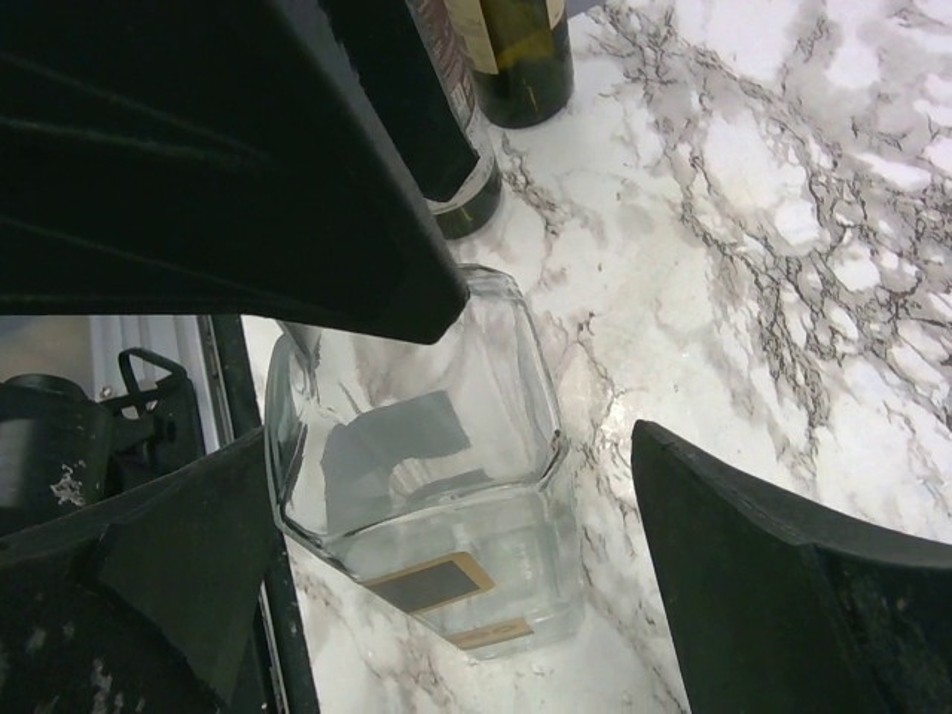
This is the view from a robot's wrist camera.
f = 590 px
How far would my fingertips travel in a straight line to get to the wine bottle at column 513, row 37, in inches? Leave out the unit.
11.9
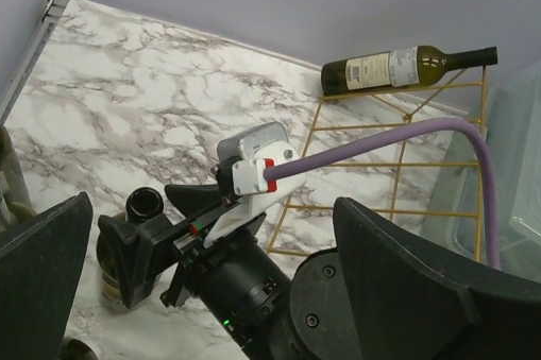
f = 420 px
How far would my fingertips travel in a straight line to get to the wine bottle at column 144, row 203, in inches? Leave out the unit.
7.3
